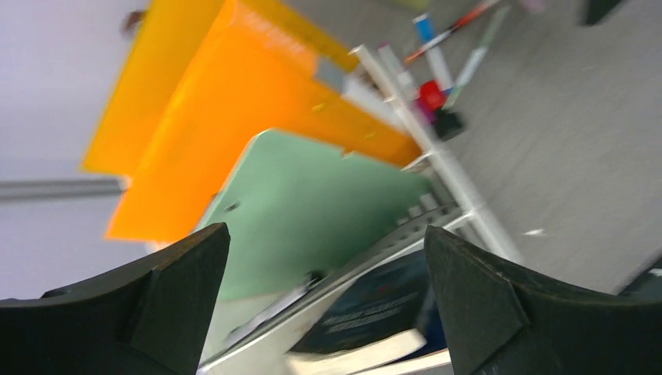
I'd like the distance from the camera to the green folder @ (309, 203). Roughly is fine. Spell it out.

Thirty centimetres

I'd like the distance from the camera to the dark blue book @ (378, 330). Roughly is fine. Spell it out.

Thirty-two centimetres

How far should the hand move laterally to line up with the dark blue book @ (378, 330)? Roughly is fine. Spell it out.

Five centimetres to the right

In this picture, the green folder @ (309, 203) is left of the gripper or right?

Left

